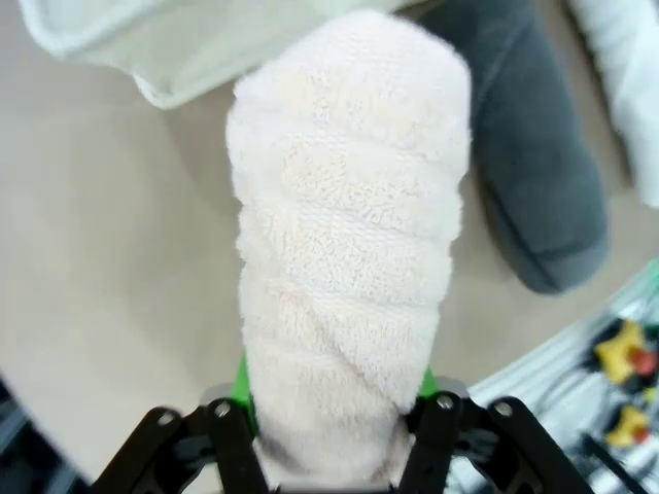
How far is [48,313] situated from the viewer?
0.827ft

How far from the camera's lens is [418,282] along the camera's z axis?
3.56 inches

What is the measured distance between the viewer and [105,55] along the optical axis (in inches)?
4.68

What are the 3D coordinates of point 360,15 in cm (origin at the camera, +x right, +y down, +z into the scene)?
(0.8, -5.7, 7.7)

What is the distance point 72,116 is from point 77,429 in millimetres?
289

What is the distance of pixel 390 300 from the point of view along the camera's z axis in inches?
3.50

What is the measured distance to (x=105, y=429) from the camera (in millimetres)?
282

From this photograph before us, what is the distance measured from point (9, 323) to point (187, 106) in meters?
0.26

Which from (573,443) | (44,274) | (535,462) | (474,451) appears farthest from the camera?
(573,443)

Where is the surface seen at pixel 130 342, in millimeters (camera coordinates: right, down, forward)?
(-159, 71, 265)

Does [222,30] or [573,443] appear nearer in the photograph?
[222,30]

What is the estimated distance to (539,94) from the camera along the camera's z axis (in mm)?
181

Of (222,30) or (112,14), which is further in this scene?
(222,30)

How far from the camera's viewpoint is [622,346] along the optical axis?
43.9 centimetres

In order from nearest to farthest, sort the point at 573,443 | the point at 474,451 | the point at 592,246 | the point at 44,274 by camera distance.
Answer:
the point at 474,451 < the point at 592,246 < the point at 44,274 < the point at 573,443

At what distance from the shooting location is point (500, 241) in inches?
9.87

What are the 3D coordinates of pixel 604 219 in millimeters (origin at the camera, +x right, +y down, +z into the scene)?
(189, -23, 207)

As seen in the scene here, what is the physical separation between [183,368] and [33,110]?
245 millimetres

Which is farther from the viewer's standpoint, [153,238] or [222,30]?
[153,238]

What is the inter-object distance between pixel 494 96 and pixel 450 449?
18.7cm

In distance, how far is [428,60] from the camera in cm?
7.8

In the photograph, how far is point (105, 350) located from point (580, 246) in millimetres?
363
